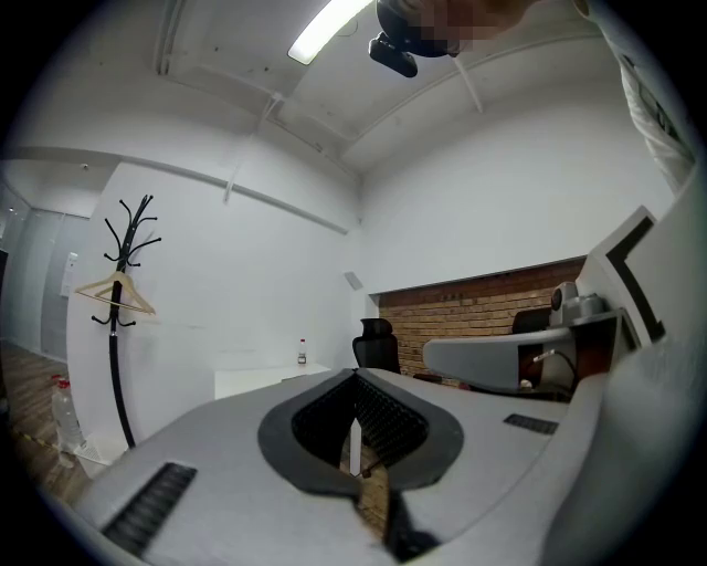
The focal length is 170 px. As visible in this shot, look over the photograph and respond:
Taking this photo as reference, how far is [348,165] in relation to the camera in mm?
2065

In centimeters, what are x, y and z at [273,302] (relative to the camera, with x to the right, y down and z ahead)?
(-65.0, 16.3, 126.5)

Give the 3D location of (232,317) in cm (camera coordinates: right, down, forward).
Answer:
(-87.1, 25.6, 102.9)

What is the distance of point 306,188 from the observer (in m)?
1.59

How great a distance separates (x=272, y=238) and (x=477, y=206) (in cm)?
174.6

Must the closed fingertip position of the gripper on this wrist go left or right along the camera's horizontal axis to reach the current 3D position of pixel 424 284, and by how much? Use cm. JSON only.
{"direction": "right", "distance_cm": 59.3}

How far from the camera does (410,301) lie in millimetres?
1606

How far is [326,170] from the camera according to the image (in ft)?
5.98

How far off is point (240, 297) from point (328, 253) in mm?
963

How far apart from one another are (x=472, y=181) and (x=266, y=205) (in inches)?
72.30

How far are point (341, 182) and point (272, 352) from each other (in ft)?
6.79

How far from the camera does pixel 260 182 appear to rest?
1241 mm

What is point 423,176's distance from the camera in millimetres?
1507

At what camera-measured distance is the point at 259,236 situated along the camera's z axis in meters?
1.25

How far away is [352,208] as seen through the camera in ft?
6.70

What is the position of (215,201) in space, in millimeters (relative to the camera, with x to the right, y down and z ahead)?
(-1091, -638, 1020)

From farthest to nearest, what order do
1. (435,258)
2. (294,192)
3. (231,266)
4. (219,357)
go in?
(294,192) → (435,258) → (231,266) → (219,357)

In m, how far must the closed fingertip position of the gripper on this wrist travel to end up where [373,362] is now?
1.32

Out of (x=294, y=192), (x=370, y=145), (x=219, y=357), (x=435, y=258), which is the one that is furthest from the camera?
(x=370, y=145)

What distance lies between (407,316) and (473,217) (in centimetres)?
108.2

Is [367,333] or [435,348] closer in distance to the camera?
[435,348]

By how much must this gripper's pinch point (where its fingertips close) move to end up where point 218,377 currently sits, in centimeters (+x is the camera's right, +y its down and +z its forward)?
(-85.0, 53.9, 66.9)

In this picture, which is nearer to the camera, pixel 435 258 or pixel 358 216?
pixel 435 258

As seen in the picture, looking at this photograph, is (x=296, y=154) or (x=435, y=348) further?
(x=296, y=154)

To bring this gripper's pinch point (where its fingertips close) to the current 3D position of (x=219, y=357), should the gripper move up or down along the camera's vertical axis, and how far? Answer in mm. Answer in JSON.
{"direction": "down", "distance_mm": 468}

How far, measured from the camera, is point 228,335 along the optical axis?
984mm

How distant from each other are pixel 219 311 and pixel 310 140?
2101mm
